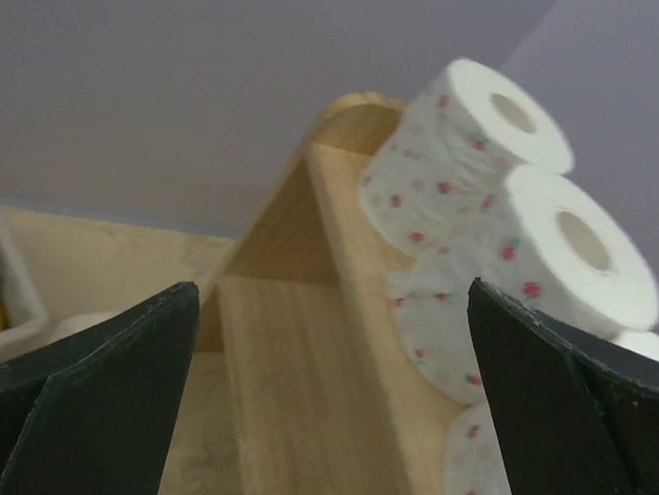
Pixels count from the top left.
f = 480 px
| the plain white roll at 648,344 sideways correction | 0.151 m right |
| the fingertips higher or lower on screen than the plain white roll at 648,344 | higher |
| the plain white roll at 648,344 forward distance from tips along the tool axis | 0.021 m |
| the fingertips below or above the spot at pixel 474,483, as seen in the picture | above |
